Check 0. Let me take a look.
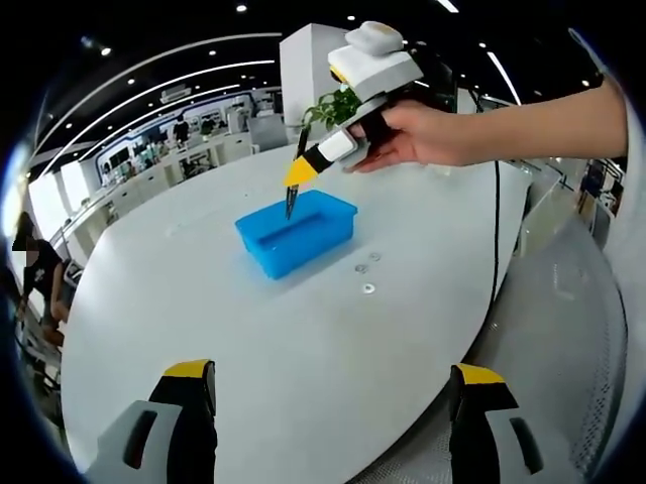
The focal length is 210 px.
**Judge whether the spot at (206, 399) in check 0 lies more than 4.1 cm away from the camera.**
yep

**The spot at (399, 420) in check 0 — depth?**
14.9 cm

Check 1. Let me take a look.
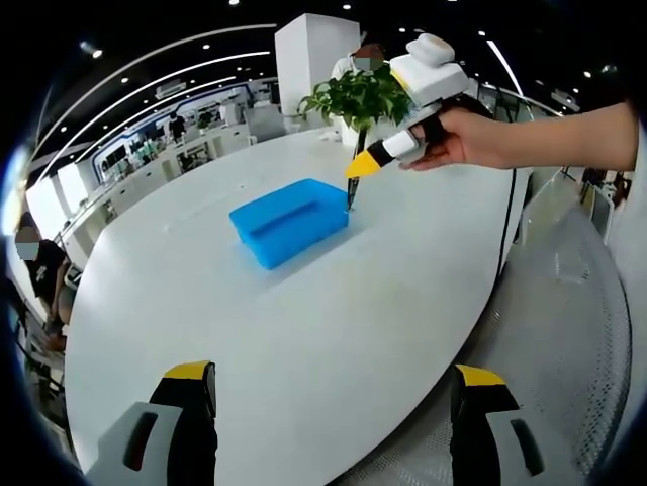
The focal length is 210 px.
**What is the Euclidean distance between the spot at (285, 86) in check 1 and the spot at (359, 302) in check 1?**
345.6 cm

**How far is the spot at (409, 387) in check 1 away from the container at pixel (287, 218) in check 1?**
32.4 cm

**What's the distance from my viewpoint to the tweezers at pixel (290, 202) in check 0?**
24.4 cm

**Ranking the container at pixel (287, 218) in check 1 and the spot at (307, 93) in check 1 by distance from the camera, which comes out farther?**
the spot at (307, 93) in check 1

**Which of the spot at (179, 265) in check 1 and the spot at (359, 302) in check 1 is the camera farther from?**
the spot at (179, 265) in check 1

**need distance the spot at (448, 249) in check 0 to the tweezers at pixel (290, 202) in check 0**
26.8 cm

